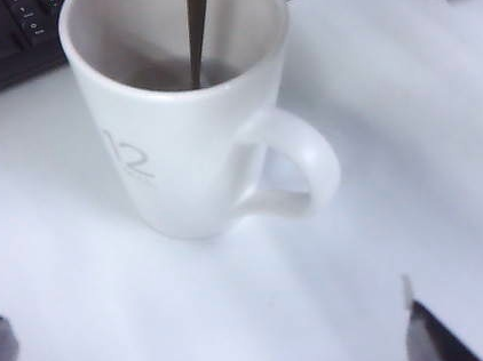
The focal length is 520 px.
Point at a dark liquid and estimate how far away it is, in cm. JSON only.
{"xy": [169, 75], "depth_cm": 23.5}
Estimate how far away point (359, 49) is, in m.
0.358
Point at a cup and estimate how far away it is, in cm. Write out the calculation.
Pixel: (187, 147)
Endpoints: (95, 123), (283, 61)
Size in pixels = sqrt((283 - 95)^2 + (123 - 61)^2) = 198 px
True size ≈ 7.5 cm
Depth = focal length * true size / size in pixels = 520 * 7.5 / 198 = 19.7 cm
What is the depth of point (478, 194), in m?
0.288
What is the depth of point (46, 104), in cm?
32.1
